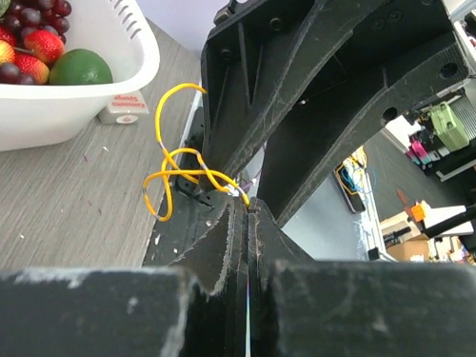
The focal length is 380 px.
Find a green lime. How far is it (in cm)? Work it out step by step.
Location: (78, 68)
Endpoints: (52, 68), (108, 65)
Span in the image = sqrt((108 - 52)^2 + (68 - 65)^2) = 56 px
True span ≈ 5.9 cm
Depth = focal length * true span / span in the image = 380 * 5.9 / 56 = 40.0 cm
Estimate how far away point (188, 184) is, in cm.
55.2
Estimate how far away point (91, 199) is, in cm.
43.7
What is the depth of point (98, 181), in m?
0.456
